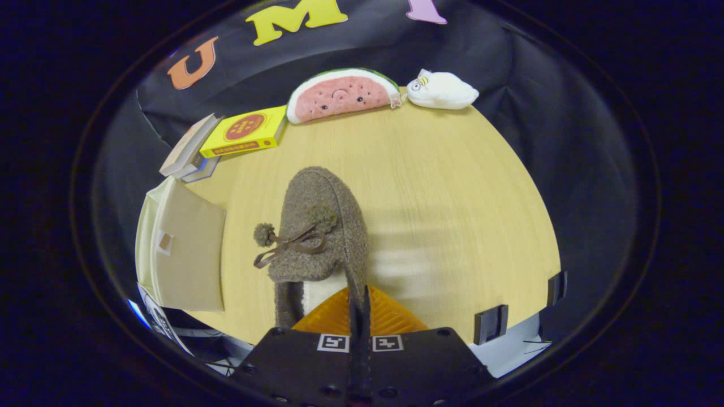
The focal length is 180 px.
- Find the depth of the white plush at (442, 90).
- 13.3 inches
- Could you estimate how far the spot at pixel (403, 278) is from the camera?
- 9.2 inches
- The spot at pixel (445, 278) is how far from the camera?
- 9.0 inches
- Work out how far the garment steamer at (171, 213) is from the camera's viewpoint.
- I can't see the garment steamer here.
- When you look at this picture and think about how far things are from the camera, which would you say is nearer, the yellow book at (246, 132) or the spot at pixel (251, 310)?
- the spot at pixel (251, 310)
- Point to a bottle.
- I can't tell, because I don't see any bottle.
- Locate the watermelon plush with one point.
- (342, 95)
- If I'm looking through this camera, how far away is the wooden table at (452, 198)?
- 11.8 inches
